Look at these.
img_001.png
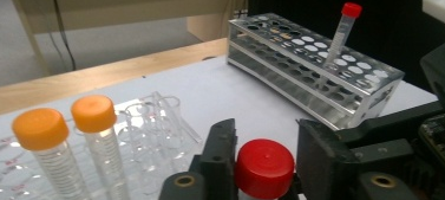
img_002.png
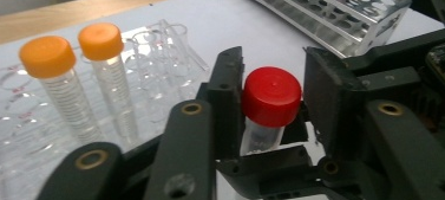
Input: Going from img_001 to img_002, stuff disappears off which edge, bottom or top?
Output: top
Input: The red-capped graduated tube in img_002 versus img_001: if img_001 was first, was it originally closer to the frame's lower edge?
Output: yes
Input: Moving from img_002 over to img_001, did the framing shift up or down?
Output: up
